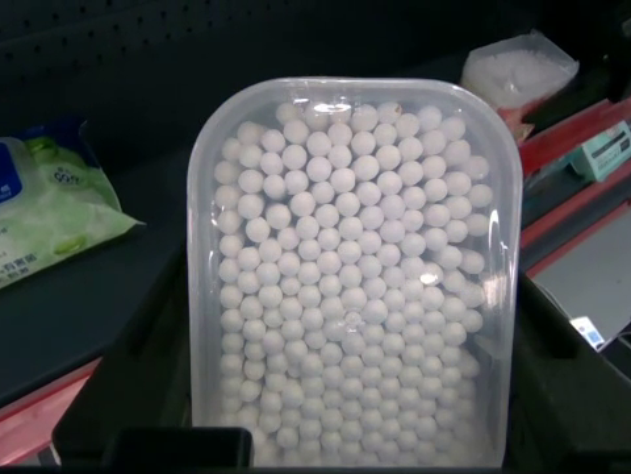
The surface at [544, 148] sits 453 mm from the camera.
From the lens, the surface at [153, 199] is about 363 mm away.
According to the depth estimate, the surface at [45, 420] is 280 mm from the camera.
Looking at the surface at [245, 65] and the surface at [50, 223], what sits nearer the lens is the surface at [50, 223].
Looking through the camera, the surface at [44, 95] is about 409 mm away.
